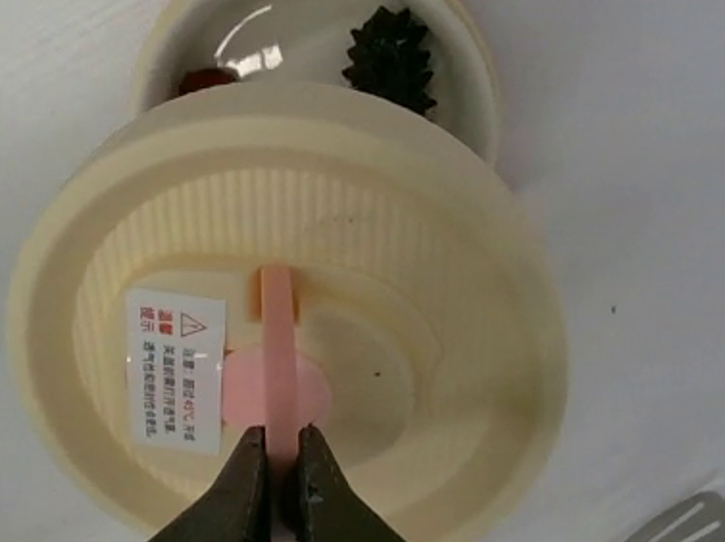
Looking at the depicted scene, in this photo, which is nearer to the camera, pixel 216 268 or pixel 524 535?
pixel 216 268

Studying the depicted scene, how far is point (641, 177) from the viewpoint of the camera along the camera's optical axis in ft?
0.962

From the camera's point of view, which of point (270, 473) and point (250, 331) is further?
point (250, 331)

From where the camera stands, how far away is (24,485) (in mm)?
330

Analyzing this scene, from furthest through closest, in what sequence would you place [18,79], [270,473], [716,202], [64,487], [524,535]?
[524,535], [64,487], [716,202], [18,79], [270,473]

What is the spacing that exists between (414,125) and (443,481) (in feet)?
0.254

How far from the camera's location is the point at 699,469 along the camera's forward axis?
0.344 m

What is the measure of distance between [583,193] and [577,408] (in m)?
0.096

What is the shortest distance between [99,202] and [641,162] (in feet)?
0.718

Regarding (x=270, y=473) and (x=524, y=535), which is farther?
(x=524, y=535)

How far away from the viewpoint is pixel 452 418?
0.159m

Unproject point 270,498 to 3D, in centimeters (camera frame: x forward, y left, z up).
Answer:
(10.3, 1.3, -3.2)

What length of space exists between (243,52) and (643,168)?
15.2 cm

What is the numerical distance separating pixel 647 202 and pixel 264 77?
0.151m

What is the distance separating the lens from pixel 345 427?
15.7 centimetres

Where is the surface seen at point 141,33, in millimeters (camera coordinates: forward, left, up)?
(264, 77, 82)

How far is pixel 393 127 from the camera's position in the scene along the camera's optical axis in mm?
135

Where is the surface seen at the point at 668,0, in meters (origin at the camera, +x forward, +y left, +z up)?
(0.272, -0.103, 0.091)

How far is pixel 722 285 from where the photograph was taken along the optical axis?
1.022 feet

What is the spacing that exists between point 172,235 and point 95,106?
15.4 centimetres

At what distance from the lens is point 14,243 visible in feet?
0.947

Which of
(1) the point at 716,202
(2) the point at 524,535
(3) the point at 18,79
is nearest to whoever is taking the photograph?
(3) the point at 18,79

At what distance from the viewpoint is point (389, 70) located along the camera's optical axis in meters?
0.252
